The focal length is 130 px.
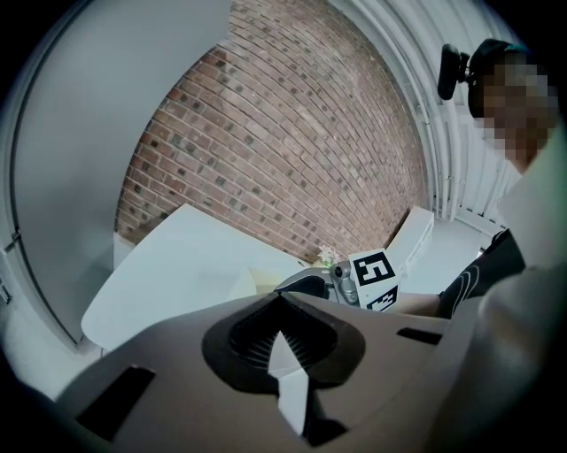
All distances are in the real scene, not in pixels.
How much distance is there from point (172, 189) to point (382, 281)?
776 mm

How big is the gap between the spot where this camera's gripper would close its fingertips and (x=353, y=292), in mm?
121

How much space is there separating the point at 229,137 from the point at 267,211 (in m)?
0.41

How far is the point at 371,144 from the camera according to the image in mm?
755

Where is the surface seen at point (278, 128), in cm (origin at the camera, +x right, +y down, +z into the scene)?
(-1.8, -46.6, 55.7)

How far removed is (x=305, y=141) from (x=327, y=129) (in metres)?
0.16

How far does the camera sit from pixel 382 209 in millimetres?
1059

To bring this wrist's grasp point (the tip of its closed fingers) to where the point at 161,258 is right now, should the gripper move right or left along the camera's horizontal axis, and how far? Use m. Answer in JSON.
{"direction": "left", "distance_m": 0.285}

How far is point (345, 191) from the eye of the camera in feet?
2.74

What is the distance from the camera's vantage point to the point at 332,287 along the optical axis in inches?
7.93

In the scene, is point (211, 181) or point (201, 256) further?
point (211, 181)

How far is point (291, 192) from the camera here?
0.71m

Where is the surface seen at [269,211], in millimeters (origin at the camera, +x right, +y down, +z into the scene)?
(-69, -76, 719)

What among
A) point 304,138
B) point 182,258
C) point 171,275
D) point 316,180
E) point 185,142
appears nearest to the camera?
point 171,275

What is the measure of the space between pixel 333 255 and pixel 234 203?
2.268 feet

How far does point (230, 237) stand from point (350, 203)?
2.676ft

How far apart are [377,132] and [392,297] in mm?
1121

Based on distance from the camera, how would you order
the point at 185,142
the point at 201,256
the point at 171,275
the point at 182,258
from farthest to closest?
1. the point at 185,142
2. the point at 201,256
3. the point at 182,258
4. the point at 171,275

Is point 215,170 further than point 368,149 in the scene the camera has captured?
No

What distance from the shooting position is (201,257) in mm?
346

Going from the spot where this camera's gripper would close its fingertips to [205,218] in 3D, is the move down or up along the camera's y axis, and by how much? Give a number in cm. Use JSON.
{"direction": "up", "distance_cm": 8.9}

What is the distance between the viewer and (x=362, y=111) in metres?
0.64

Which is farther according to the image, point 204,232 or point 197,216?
point 197,216

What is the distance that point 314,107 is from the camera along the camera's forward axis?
557 millimetres

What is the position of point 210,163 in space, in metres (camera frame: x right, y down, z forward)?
(-0.323, -0.282, 0.526)

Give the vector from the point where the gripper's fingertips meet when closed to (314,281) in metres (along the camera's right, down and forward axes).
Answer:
(0.048, 0.047, 0.115)

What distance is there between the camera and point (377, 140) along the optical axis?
2.484 ft
